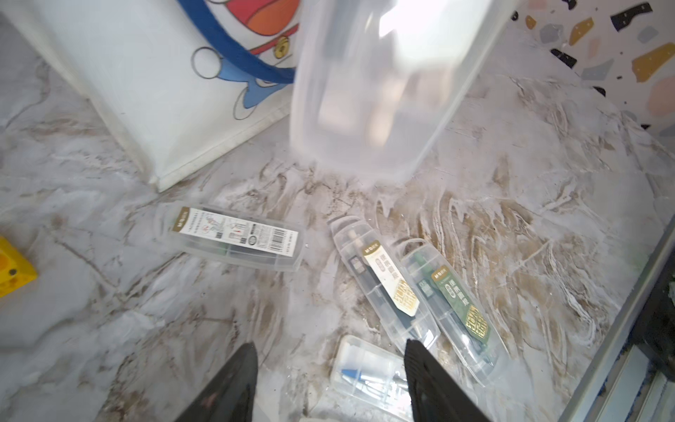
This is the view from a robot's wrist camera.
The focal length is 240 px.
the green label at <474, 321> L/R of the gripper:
right
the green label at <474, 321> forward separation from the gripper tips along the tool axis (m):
0.10
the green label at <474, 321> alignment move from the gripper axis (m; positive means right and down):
[0.13, 0.09]
